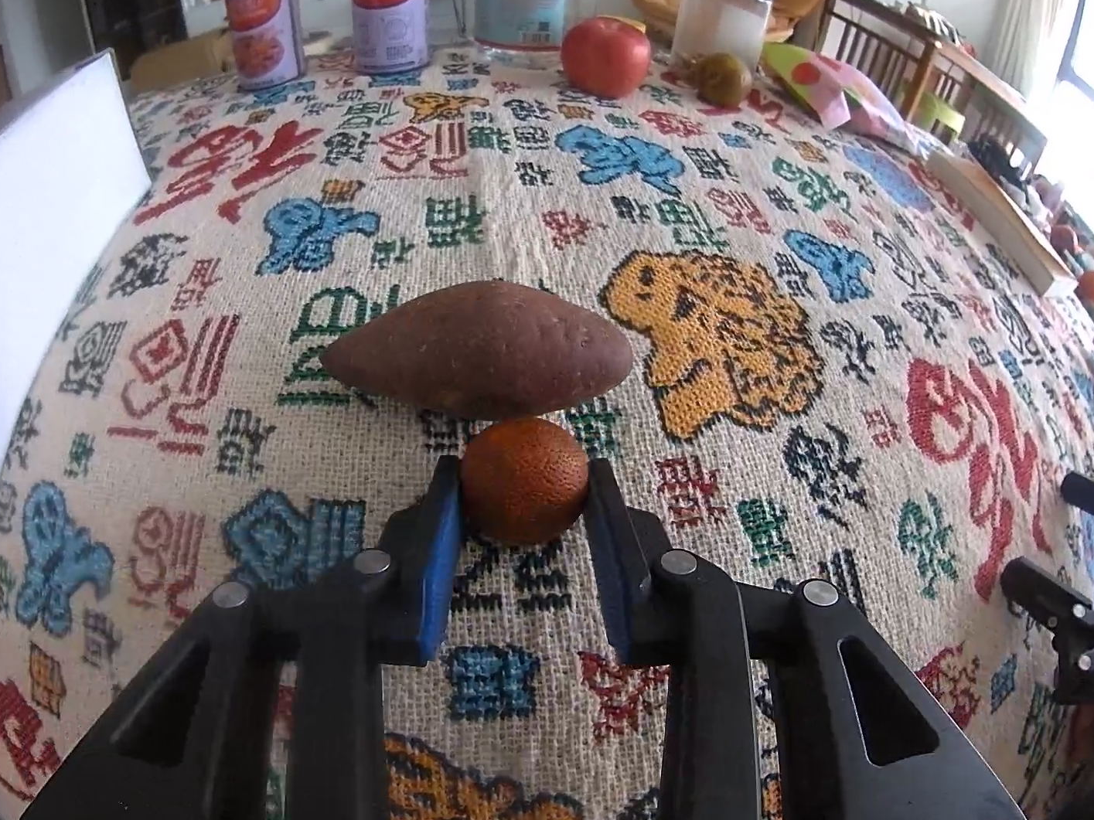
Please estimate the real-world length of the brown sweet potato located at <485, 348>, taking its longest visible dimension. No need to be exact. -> 9 centimeters
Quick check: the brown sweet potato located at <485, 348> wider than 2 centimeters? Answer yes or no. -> yes
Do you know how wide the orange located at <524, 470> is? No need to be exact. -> 3 centimeters
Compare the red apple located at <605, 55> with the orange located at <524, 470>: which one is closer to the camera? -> the orange
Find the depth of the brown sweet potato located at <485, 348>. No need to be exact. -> 12 centimeters
